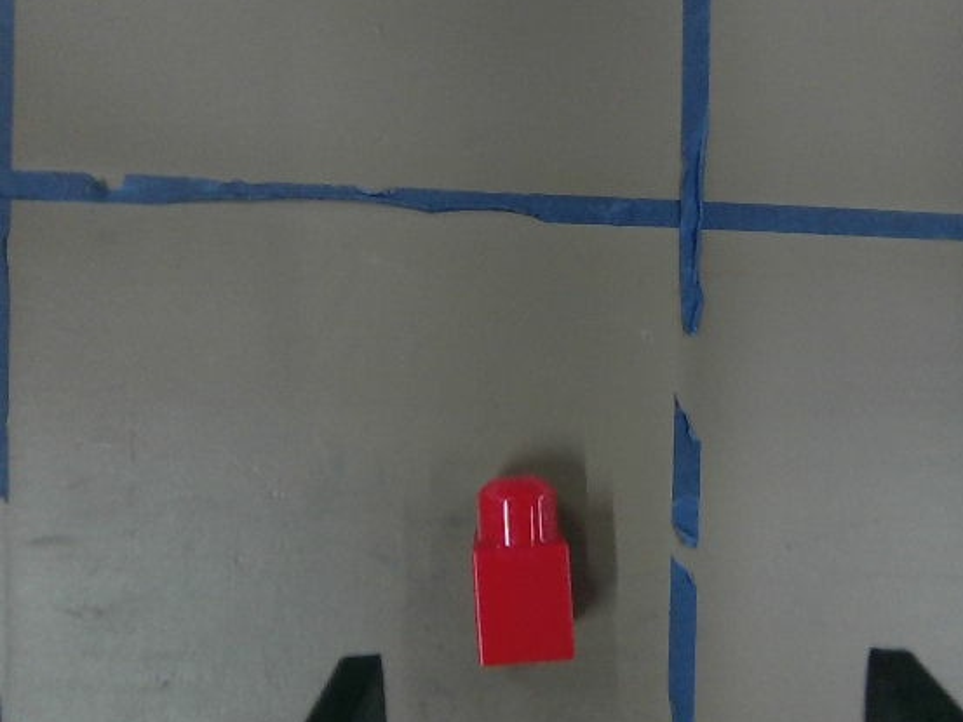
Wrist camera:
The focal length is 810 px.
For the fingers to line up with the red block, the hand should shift 25 mm left.
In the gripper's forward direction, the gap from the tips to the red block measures 96 mm.
